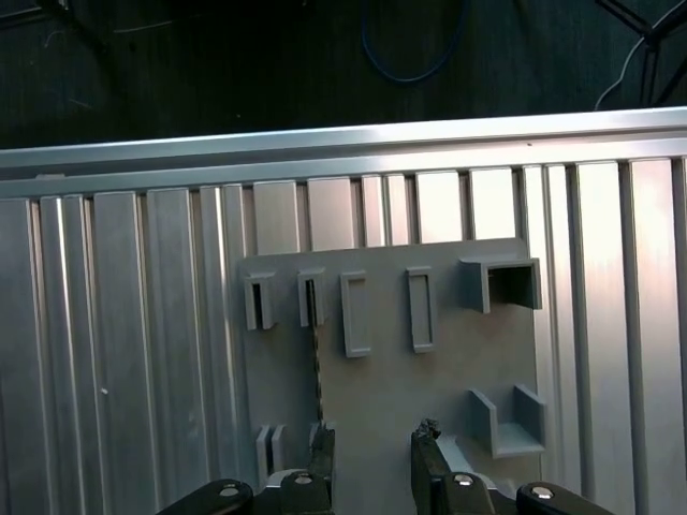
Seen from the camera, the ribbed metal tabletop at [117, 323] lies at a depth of 12.4 in.
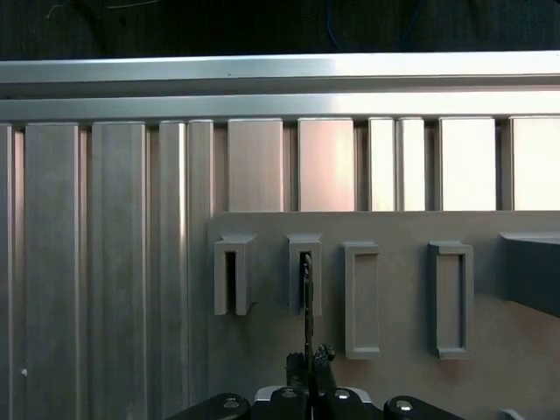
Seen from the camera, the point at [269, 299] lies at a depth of 7.4 in.
